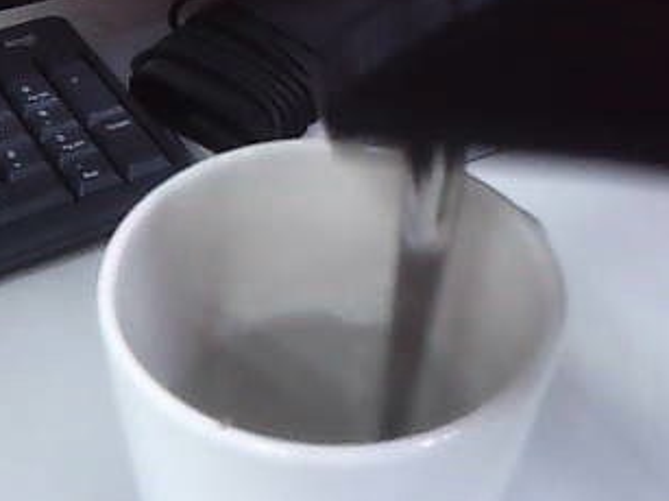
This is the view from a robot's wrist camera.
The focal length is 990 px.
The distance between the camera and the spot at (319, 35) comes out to 412 mm.
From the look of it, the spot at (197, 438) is 149 mm from the camera.
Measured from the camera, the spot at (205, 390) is 216 mm away.
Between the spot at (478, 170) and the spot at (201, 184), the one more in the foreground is the spot at (201, 184).
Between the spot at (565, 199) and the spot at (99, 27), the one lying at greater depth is the spot at (99, 27).
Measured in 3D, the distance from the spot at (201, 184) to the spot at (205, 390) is 52 mm.
